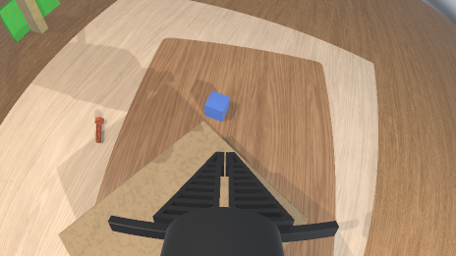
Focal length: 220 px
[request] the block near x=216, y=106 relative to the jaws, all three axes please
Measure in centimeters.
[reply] left by 1.2 cm / up by 0.3 cm / forward by 10.6 cm
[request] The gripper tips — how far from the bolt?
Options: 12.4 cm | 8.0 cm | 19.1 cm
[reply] 19.1 cm
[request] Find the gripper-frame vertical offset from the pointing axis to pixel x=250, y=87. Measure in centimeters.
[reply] up by 1.1 cm
